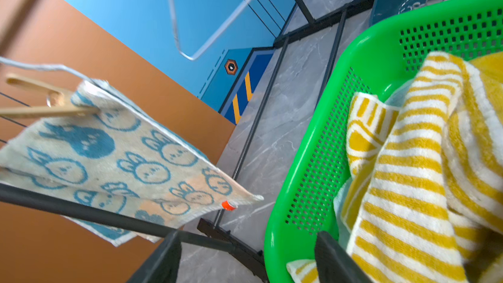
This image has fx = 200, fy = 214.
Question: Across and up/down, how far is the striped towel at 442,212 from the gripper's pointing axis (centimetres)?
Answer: Right 13.2 cm, then down 2.3 cm.

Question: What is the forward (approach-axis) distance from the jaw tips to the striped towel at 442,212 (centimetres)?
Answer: 3.7 cm.

